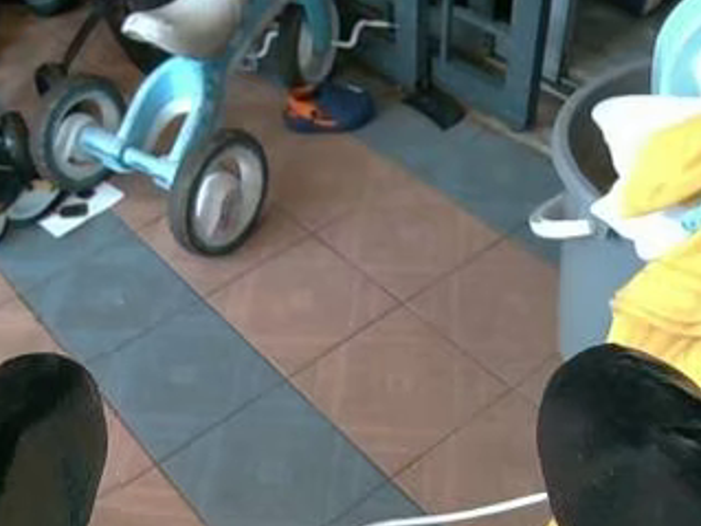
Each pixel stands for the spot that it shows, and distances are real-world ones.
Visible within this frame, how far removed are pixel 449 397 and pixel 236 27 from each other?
0.62 metres

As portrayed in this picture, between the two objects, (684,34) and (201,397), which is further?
(201,397)

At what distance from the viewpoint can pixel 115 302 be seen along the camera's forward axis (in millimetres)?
1225

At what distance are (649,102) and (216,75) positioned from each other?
945mm

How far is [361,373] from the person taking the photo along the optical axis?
1.11 m

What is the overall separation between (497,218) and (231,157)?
381mm

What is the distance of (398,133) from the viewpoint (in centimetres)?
144.6

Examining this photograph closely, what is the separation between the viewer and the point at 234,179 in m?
1.23

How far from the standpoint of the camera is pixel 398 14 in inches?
56.99

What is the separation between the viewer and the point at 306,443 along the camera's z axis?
1041 millimetres

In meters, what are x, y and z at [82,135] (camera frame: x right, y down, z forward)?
(-0.405, -0.192, 1.345)

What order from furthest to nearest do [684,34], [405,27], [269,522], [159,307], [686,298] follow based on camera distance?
[405,27] > [159,307] > [269,522] > [684,34] > [686,298]

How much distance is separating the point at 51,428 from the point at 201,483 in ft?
3.17

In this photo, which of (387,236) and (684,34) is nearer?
(684,34)

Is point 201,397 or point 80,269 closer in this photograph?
point 201,397

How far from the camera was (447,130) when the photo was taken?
144.1 centimetres

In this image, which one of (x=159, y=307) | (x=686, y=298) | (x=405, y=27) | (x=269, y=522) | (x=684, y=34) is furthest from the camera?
(x=405, y=27)

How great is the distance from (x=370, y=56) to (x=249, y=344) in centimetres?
63.1

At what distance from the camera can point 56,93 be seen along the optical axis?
52.17 inches

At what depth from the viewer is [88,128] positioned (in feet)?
4.43

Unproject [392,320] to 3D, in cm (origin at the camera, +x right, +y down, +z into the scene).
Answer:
(5.2, 7.5, 116.9)

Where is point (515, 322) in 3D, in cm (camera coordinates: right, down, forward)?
(20.6, 7.7, 115.5)

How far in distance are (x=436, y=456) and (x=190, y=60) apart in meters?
0.63
